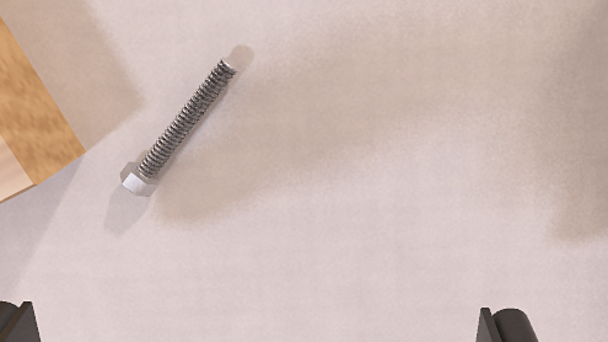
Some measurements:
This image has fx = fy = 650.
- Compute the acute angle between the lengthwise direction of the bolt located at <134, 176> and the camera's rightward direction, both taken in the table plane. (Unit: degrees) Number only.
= 50
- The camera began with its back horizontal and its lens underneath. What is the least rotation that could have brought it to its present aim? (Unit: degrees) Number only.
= 17
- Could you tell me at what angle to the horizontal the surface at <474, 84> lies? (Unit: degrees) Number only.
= 0
